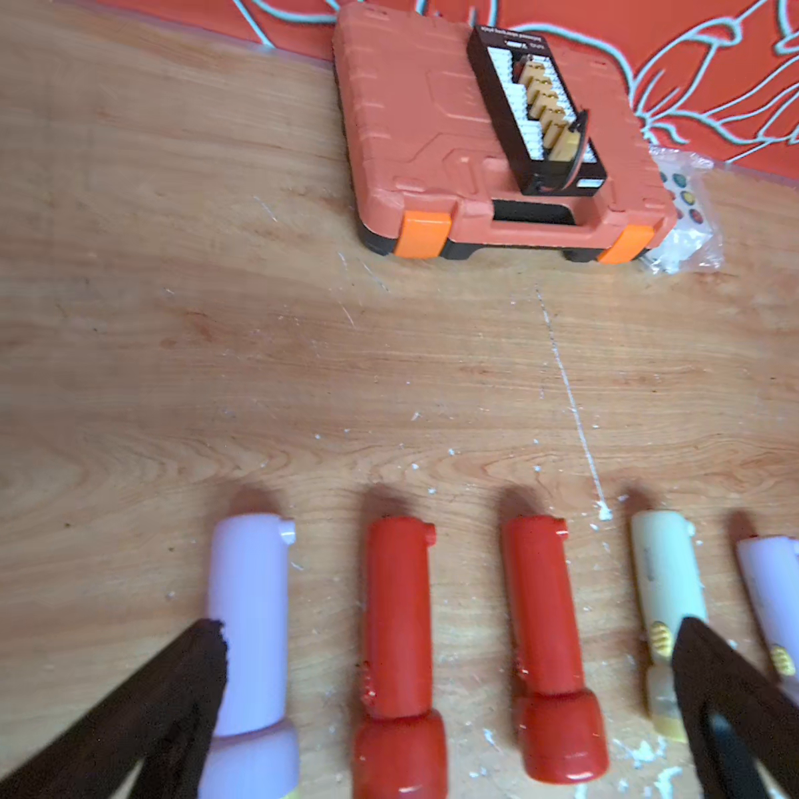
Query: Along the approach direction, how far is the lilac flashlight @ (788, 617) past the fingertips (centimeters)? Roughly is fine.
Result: Around 14 centimeters.
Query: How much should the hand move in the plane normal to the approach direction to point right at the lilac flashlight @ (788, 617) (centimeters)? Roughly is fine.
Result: Right by 23 centimeters, down by 18 centimeters.
